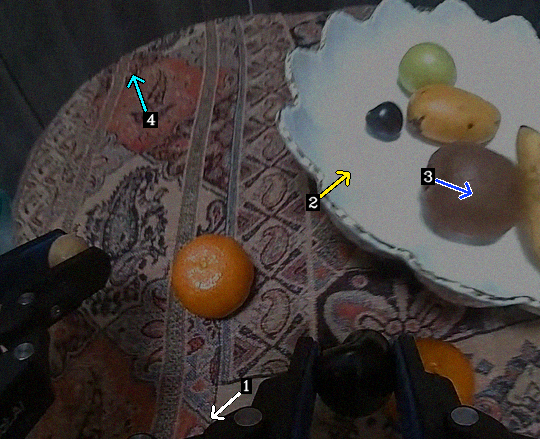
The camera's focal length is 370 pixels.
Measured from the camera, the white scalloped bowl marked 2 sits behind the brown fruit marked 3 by 5.6cm.
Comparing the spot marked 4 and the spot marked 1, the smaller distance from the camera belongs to the spot marked 1.
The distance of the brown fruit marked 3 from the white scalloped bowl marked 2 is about 8.0cm.
